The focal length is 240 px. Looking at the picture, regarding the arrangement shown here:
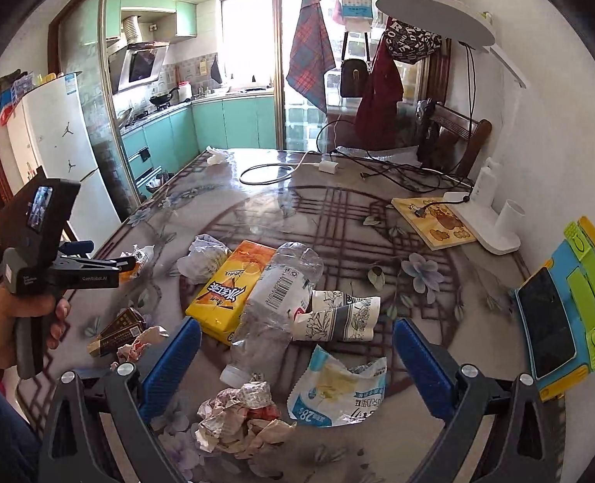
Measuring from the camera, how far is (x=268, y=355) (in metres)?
0.212

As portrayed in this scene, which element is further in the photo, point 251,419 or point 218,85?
point 218,85

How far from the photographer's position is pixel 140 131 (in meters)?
1.691

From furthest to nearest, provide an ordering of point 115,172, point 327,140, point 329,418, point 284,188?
point 115,172
point 327,140
point 284,188
point 329,418

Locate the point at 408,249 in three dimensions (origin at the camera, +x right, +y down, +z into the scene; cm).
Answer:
(18.3, 1.2, 36.3)

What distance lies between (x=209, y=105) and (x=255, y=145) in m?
0.772

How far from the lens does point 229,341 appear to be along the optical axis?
0.233m

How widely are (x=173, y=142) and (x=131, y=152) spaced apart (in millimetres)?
645

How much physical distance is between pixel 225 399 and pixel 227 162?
2.017ft

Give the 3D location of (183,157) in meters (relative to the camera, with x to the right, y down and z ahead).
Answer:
(-1.337, -1.008, 2.453)

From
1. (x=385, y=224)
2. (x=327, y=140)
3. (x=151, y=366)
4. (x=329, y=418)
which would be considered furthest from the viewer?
(x=327, y=140)

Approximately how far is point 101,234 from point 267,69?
8.428ft

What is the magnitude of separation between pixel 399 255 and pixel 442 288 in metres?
0.088

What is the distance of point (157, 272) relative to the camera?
330mm

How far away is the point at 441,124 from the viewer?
72.5 centimetres

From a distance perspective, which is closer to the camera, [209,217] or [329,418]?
[329,418]

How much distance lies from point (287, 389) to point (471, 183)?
0.729 meters

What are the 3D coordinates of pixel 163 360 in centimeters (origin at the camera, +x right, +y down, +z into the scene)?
(-5.0, 4.3, 7.0)

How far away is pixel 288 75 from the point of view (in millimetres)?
896

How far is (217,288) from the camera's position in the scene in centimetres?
26.2

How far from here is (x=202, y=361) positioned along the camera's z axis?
0.752 ft

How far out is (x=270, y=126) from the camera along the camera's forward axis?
2.467 metres
